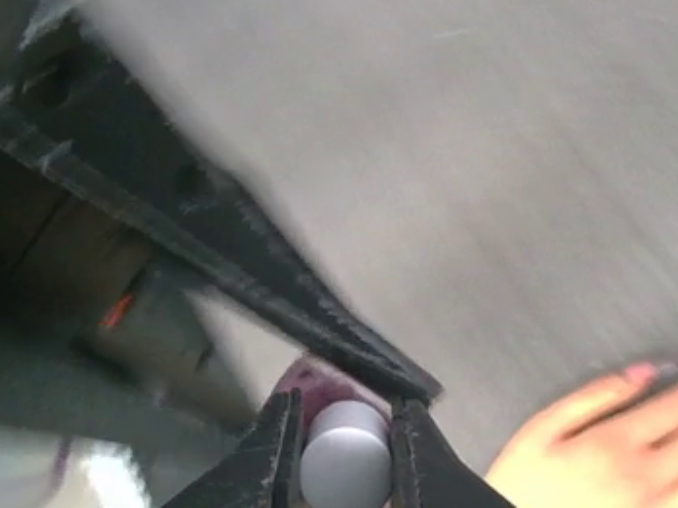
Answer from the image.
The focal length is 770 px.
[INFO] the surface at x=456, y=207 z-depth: 420 mm
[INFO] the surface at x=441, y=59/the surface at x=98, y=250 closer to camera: the surface at x=98, y=250
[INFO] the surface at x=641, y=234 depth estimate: 377 mm
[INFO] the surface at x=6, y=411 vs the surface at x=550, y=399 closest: the surface at x=6, y=411
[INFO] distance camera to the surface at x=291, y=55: 480 mm
